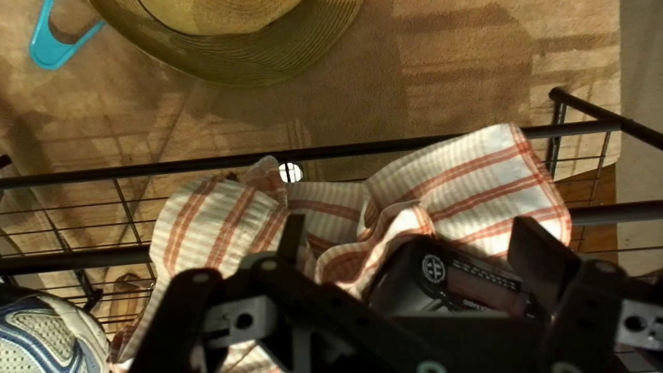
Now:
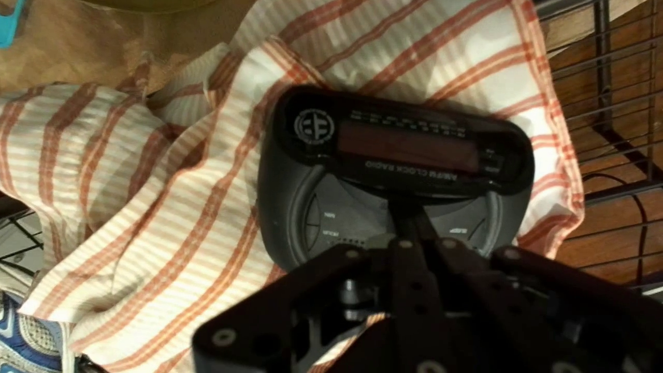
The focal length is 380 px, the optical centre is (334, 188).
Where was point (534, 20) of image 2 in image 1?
[569, 230]
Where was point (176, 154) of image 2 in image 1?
[321, 263]
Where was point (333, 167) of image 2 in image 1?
[446, 302]
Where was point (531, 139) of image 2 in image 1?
hidden
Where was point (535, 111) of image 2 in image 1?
hidden
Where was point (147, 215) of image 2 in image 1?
hidden
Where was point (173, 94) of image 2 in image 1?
[295, 201]
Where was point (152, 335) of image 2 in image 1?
out of view
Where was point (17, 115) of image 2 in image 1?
[198, 206]
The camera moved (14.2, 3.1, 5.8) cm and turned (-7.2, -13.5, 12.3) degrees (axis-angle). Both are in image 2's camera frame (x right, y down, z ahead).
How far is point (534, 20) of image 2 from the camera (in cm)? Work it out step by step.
Same point in image 1: (569, 230)
Lens distortion: small
Corrected for the turn = (569, 230) rotated by (7.2, 13.5, -12.3) degrees = (717, 113)
Parallax in x = 717 - 534 = 183 px
Pixels from centre = 717 - 334 = 383 px
Depth = (focal length · move right - pixels from centre · move ahead) / parallax = (380 · 14.2 - 383 · 5.8) / 183 = (5396 - 2221.4) / 183 = 3174.6 / 183 = 17.3 cm
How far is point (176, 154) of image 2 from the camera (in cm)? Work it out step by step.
Same point in image 1: (321, 263)
Lens distortion: small
Corrected for the turn = (321, 263) rotated by (7.2, 13.5, -12.3) degrees = (422, 207)
Parallax in x = 422 - 176 = 246 px
Pixels from centre = 422 - 334 = 88 px
Depth = (focal length · move right - pixels from centre · move ahead) / parallax = (380 · 14.2 - 88 · 5.8) / 246 = (5396 - 510.4) / 246 = 4885.6 / 246 = 19.9 cm
